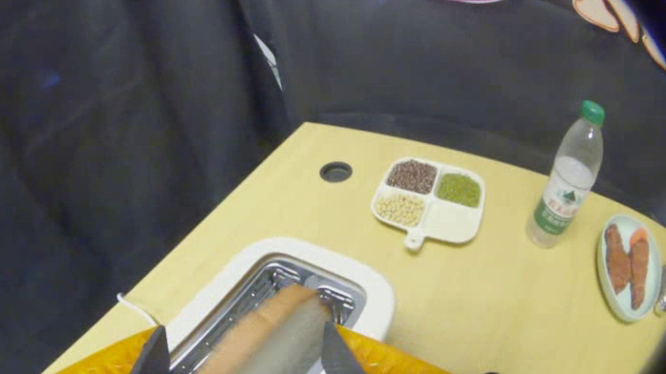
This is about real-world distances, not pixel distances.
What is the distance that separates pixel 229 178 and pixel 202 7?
444 mm

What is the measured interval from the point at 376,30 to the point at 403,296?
48.5 centimetres

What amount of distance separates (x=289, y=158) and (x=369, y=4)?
359 mm

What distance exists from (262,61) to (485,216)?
54.8 centimetres

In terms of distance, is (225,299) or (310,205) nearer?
(225,299)

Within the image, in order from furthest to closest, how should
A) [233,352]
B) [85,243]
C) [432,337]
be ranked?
[85,243], [432,337], [233,352]

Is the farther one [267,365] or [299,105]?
[299,105]

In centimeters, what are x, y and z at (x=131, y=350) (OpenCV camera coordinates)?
(-7.4, 7.4, 8.6)

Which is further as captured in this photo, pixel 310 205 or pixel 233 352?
pixel 310 205

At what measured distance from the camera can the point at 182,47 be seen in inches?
19.46

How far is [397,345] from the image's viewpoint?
27.4 cm

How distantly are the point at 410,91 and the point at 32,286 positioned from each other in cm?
85.9

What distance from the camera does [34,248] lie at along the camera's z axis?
0.36 meters

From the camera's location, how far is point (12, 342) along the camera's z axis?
30.3 centimetres

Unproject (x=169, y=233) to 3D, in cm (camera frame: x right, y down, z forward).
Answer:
(-35.7, 11.6, 61.6)

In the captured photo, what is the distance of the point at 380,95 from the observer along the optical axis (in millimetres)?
606

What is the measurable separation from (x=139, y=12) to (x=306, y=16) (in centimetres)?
31.2

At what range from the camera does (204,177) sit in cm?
65.6

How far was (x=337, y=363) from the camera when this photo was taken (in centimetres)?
11.0

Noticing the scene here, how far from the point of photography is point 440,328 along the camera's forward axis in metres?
0.28

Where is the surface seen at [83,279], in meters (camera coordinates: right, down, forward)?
(-0.494, 0.213, 0.458)

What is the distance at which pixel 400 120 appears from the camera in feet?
2.07

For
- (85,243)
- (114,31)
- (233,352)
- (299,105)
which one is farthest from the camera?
(299,105)
